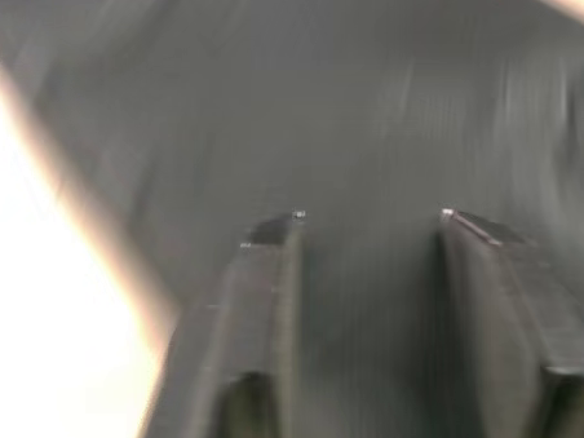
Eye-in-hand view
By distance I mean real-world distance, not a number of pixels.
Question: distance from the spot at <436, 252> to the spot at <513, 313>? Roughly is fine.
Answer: The spot at <436, 252> and the spot at <513, 313> sit about 4 cm from each other.

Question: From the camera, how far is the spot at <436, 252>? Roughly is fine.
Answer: From the viewpoint of this photo, the spot at <436, 252> is 10 cm away.

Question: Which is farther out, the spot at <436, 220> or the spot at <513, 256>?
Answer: Depth comparison of the spot at <436, 220> and the spot at <513, 256>: the farther is the spot at <436, 220>.

